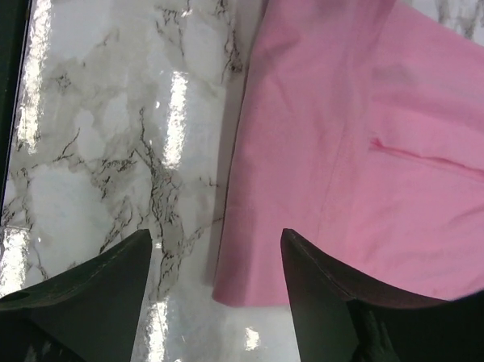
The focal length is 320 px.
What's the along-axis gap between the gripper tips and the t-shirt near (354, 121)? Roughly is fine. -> around 10 cm
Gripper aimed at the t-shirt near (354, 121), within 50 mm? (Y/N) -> N
